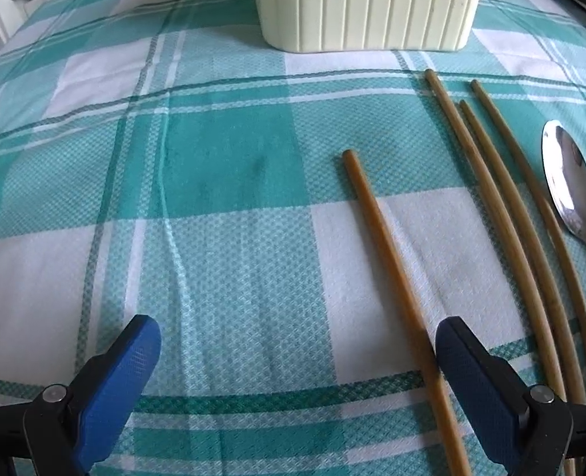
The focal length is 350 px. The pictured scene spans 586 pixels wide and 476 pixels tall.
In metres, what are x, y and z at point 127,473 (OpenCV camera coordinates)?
(-0.058, 0.084, 0.094)

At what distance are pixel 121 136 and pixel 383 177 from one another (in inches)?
5.63

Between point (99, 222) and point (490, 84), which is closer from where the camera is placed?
point (99, 222)

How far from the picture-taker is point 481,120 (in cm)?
18.0

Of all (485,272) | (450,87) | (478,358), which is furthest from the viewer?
(450,87)

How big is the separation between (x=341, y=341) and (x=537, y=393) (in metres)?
0.070

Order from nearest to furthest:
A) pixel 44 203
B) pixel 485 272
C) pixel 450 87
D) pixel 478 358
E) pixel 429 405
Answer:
pixel 478 358 → pixel 429 405 → pixel 485 272 → pixel 44 203 → pixel 450 87

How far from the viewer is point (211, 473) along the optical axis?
3.81 inches

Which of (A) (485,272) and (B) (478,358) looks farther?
(A) (485,272)

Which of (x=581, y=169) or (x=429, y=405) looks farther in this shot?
(x=581, y=169)

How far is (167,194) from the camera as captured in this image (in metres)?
0.156

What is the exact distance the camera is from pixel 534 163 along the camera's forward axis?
0.538 feet

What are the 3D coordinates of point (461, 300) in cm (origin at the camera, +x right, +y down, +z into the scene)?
(6.6, 2.5, 12.6)

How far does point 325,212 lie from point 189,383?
8.7 cm

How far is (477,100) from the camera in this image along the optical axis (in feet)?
0.624

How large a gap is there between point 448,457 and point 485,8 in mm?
401

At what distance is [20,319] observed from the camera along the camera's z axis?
0.401ft

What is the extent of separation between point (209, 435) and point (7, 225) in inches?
6.10

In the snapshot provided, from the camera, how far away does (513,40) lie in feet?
0.795

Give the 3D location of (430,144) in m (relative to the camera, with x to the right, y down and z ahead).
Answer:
(0.071, -0.048, 0.169)

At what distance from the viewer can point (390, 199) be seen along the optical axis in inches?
6.00

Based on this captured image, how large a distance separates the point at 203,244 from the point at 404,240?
8.3 centimetres

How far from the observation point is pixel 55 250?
140 mm
